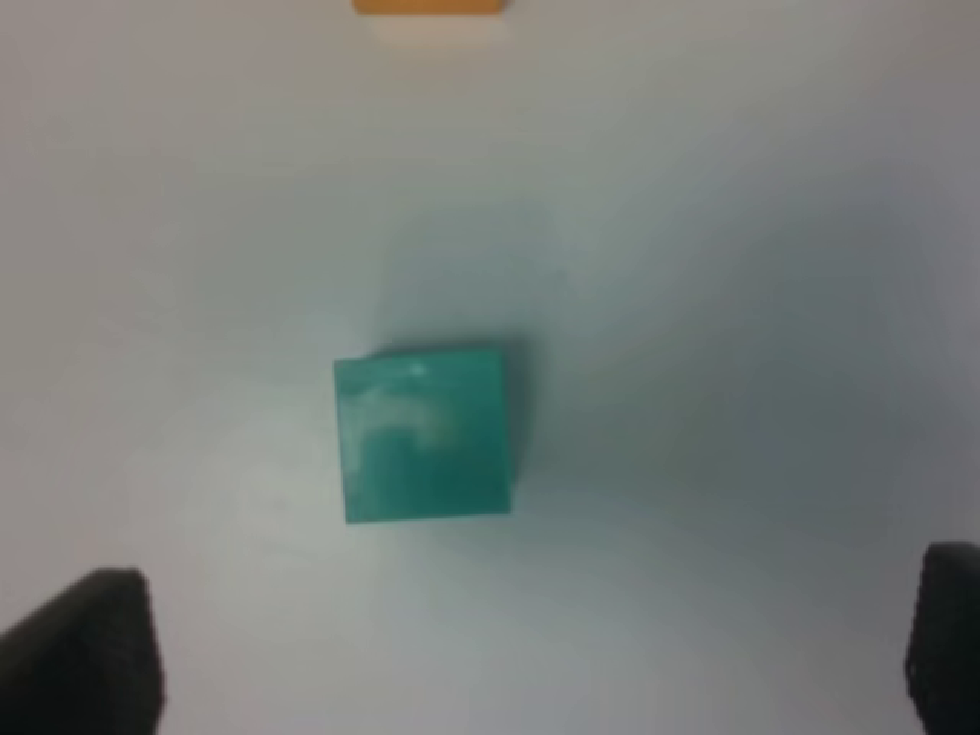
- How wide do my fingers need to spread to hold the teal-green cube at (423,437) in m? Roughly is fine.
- 0.04 meters
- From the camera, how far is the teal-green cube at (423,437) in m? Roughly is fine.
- 0.22 meters
